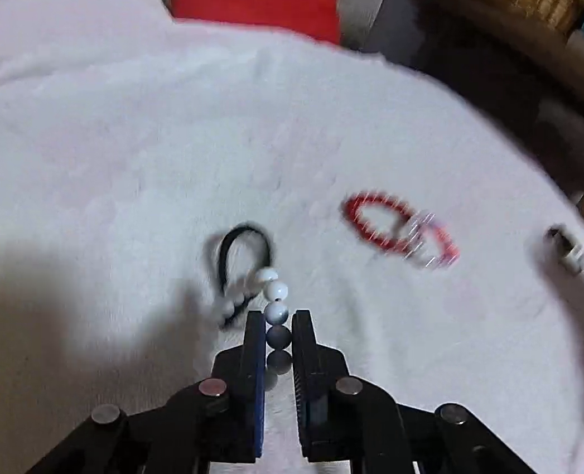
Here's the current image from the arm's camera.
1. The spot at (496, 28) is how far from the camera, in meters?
about 0.581 meters
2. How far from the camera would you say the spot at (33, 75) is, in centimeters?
about 30.4 centimeters
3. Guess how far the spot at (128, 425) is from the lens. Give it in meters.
about 0.064 meters
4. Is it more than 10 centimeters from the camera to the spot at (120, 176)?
yes
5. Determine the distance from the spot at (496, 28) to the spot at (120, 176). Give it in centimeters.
about 82.9 centimeters
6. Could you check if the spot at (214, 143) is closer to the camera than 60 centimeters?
yes
